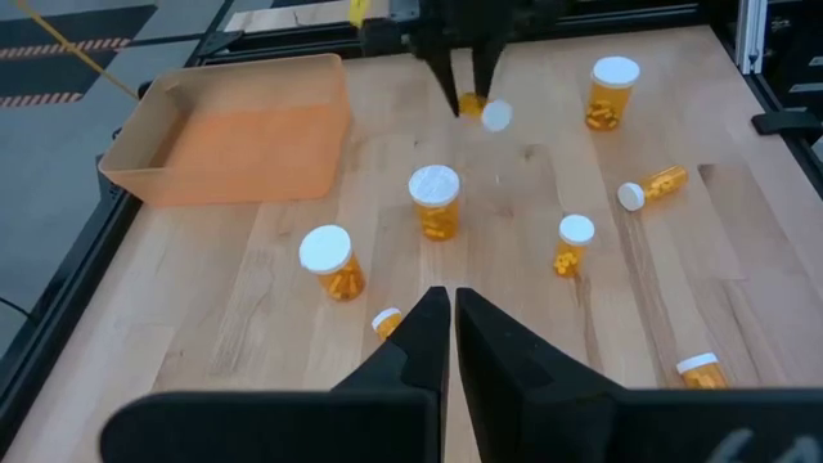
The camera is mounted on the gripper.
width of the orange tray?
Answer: About 0.27 meters.
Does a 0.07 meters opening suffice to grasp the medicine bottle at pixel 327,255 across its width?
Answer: Yes
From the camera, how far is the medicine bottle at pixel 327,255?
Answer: 0.34 meters.
